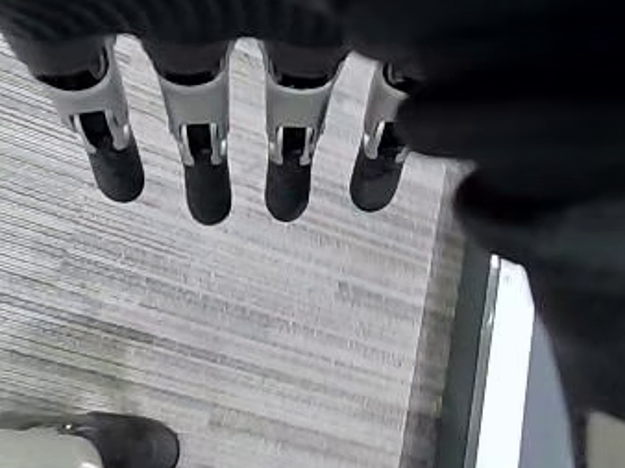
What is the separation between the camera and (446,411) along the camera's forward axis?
556mm

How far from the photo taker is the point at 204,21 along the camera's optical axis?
82mm

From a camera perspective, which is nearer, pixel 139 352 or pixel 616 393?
pixel 616 393

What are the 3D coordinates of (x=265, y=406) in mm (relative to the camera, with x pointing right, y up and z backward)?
(-45, -162, -532)

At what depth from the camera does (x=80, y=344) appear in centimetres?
48.7

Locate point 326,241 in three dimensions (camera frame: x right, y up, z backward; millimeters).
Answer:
(13, -8, -596)

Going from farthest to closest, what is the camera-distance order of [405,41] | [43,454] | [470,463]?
[470,463], [43,454], [405,41]

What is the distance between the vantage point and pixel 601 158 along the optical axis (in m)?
0.058

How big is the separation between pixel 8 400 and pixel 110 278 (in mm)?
135

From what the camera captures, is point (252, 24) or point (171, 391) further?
point (171, 391)

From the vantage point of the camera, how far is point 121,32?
0.289 feet

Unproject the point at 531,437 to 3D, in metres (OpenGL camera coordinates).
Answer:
(0.172, -0.162, -0.471)

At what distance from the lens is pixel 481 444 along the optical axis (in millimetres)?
462

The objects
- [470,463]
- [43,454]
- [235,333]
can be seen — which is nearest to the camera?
[43,454]

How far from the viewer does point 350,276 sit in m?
0.595

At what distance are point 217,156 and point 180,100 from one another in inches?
1.20

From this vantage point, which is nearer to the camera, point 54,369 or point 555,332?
point 555,332

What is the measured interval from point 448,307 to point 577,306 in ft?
1.865

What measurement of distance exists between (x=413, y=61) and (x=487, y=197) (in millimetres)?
18

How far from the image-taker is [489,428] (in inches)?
18.33

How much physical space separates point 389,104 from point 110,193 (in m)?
0.084

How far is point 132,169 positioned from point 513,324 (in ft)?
1.326

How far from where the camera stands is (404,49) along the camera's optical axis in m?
0.066
